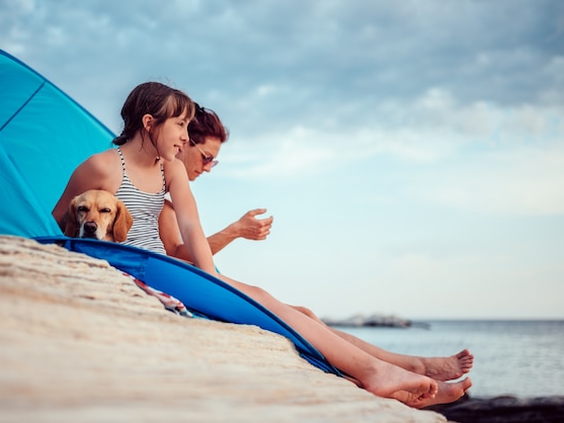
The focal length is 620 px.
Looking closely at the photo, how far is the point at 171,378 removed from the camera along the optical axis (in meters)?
1.29

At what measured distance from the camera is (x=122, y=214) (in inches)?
110

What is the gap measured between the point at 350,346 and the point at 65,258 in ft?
4.17

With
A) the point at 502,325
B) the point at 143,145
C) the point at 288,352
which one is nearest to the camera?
the point at 288,352

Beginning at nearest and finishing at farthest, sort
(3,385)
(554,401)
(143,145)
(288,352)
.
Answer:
1. (3,385)
2. (288,352)
3. (143,145)
4. (554,401)

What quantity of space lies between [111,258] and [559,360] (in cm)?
1372

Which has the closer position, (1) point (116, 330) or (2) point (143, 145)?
(1) point (116, 330)

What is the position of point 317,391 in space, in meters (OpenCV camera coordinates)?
(0.10, 0.49, 1.70)

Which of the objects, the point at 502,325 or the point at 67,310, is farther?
the point at 502,325

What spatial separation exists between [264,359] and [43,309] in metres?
0.80

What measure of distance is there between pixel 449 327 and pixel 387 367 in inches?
1833

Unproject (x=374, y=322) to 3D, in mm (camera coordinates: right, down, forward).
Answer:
(6988, 8414, 47096)

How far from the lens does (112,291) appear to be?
1.84 m

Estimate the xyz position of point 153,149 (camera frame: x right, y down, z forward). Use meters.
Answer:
(-0.63, -0.30, 3.02)

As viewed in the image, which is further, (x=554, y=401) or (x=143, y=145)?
(x=554, y=401)

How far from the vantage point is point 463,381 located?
9.71ft

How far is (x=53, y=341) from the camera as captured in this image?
1262mm

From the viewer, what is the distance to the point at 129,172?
2964 mm

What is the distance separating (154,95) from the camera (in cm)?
296

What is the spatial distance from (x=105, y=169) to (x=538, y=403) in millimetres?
5188

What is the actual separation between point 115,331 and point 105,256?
928mm

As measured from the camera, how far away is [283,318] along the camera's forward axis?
8.45 ft

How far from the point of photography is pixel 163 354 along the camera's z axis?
1.46 metres
